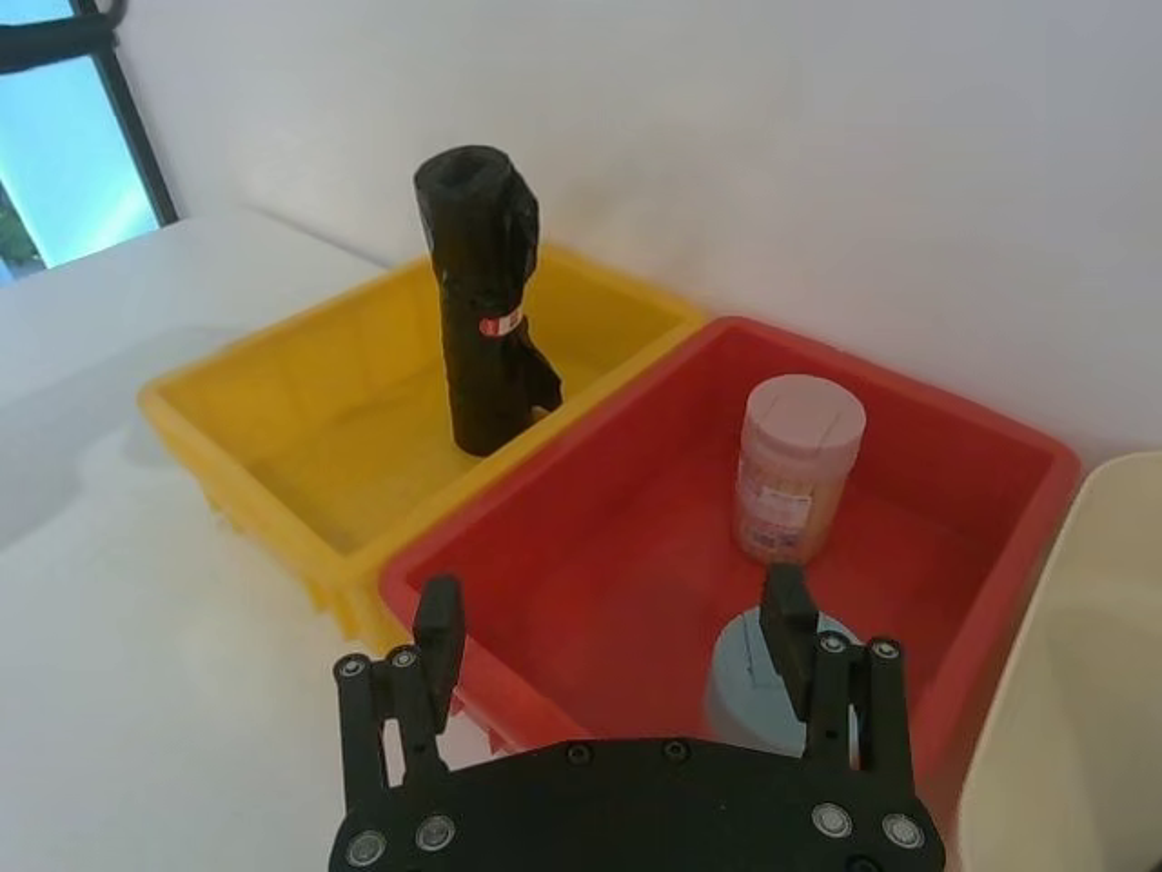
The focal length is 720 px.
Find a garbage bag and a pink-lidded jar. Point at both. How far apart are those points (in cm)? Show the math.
Garbage bag: at (478, 208), depth: about 29.8 cm
Pink-lidded jar: at (805, 422), depth: about 29.6 cm
Offset across the image: about 16.3 cm
Depth offset = 29.8 - 29.6 = 0.2 cm
Total distance = sqrt(offset across the image^2 + depth offset^2) = sqrt(16.3^2 + 0.2^2) = 16.3 cm
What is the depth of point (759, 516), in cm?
31.9
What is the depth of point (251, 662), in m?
0.310
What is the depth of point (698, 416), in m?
0.388
